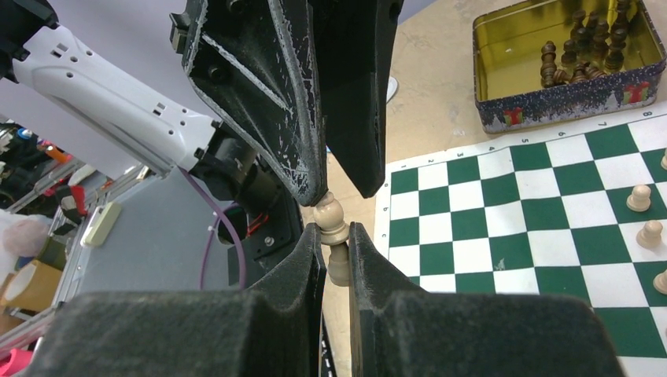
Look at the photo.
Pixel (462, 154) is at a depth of 42.5 centimetres.
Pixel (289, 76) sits 12.4 centimetres from the camera.
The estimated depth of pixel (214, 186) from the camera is 44.8 centimetres.
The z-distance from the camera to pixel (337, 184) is 50.3 centimetres.
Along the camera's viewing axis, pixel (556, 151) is 36.8 centimetres out.
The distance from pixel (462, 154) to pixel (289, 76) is 34.7 centimetres.
